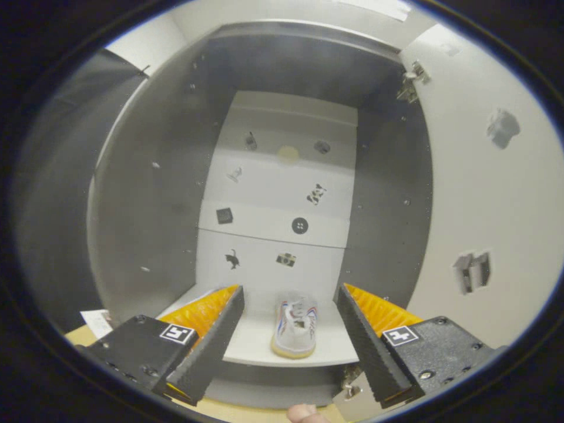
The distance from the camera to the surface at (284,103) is 45 cm.
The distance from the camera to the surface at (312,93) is 42 cm.
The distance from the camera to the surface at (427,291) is 14 cm.
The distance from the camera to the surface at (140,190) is 19 cm.
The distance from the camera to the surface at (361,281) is 31 cm.
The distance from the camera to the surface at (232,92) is 41 cm.
